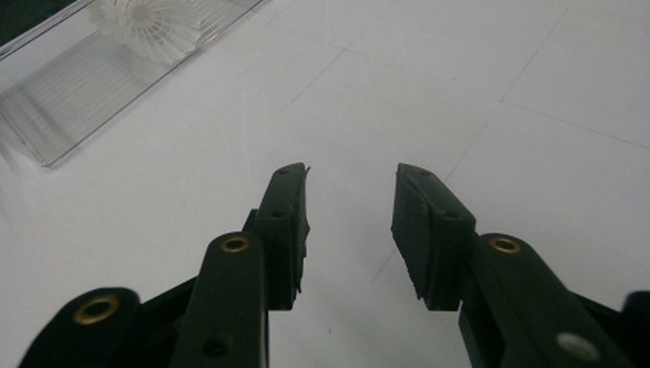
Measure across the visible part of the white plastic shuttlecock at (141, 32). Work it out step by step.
Actual size: about 9.4 cm
Endpoints: (100, 32), (200, 32)
Size in pixels = 200 - 100 = 100 px
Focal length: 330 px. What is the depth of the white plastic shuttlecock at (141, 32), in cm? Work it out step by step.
Depth = focal length * actual size / size in pixels = 330 * 9.4 / 100 = 31.0 cm
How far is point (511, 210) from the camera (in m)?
0.163
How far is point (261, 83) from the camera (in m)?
0.256
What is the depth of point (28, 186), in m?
0.246
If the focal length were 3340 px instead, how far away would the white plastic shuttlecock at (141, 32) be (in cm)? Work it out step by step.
Depth = focal length * actual size / size in pixels = 3340 * 9.4 / 100 = 314.0 cm
